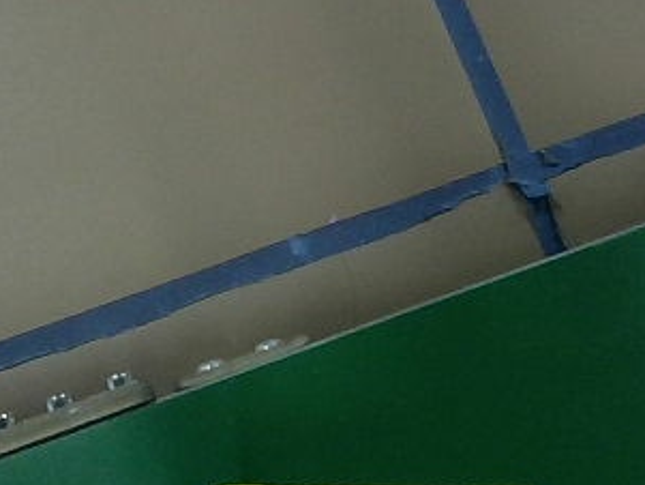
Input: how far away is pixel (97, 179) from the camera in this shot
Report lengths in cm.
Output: 30.2
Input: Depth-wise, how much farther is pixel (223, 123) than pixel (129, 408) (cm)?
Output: 8.9
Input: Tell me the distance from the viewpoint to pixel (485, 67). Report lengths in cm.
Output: 32.0
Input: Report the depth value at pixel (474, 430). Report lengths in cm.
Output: 22.1
